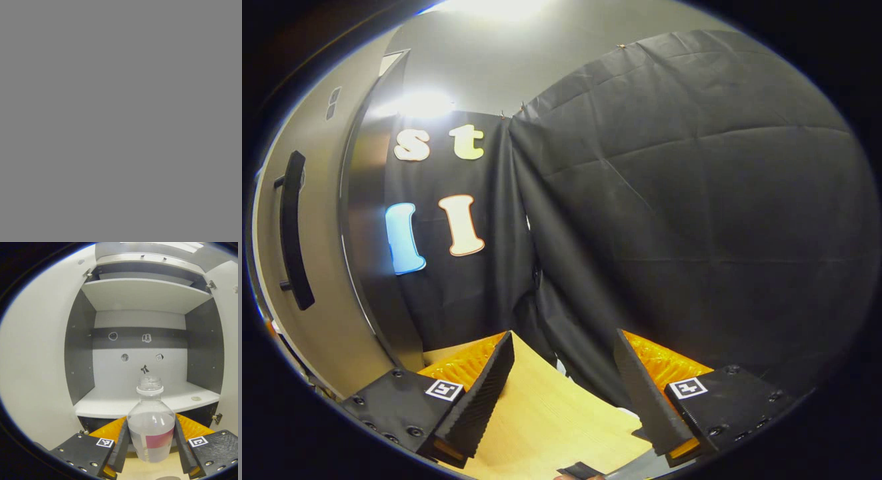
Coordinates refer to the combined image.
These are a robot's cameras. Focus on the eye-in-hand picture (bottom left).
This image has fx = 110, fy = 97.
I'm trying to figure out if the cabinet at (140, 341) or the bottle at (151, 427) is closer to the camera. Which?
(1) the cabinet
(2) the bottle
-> (2)
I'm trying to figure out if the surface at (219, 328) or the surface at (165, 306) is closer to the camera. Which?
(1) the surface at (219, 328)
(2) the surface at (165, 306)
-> (1)
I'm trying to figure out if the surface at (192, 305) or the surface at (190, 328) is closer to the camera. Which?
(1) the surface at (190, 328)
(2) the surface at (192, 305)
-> (2)
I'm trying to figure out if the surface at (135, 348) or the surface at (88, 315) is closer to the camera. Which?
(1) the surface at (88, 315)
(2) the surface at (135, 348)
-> (1)
